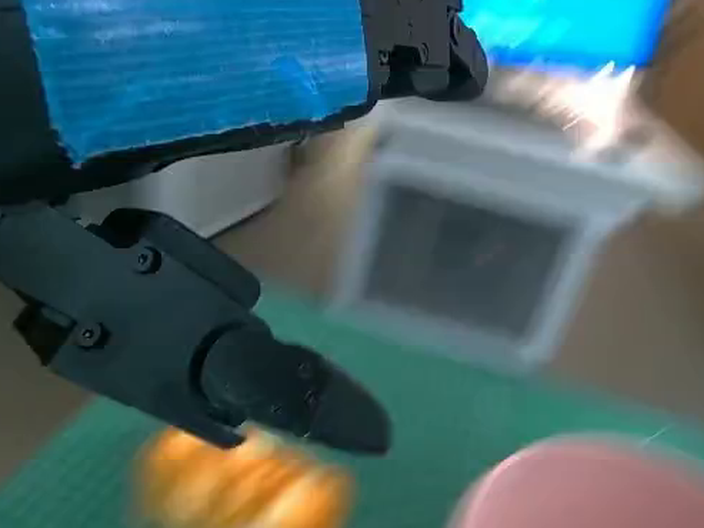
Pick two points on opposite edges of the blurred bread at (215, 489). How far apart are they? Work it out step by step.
Actual size ≈ 12.6 cm
Endpoints: (133, 489), (353, 489)
Apparent size = 353 − 133 = 220 px
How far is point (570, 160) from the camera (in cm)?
109.8
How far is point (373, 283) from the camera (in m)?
1.354
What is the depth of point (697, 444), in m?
0.443
